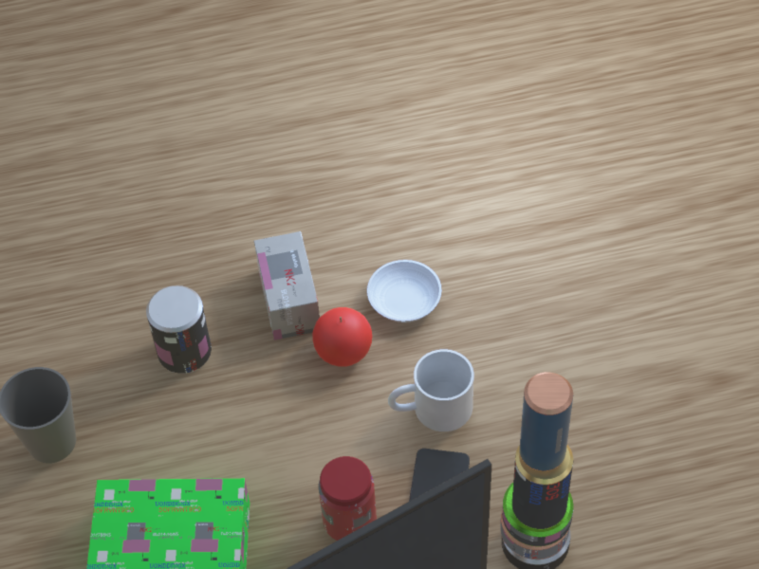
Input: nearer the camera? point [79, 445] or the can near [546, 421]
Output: the can near [546, 421]
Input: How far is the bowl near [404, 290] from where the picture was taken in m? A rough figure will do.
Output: 2.3 m
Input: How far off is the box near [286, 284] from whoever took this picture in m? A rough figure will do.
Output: 2.2 m
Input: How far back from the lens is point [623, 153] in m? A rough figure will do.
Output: 2.4 m
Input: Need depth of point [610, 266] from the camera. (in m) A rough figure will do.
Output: 2.3 m
